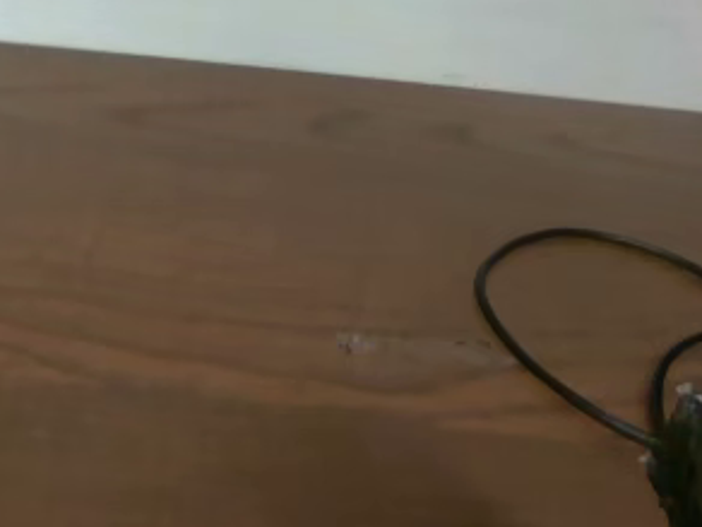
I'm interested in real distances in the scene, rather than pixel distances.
The direct distance between the spot at x=691, y=162 and the spot at x=518, y=516 works out to thirty-five centimetres.
The distance of the spot at x=371, y=511 from the spot at x=85, y=1 is about forty-five centimetres.
Between the spot at x=691, y=162 and the spot at x=518, y=516, the more distant from the lens is the spot at x=691, y=162.
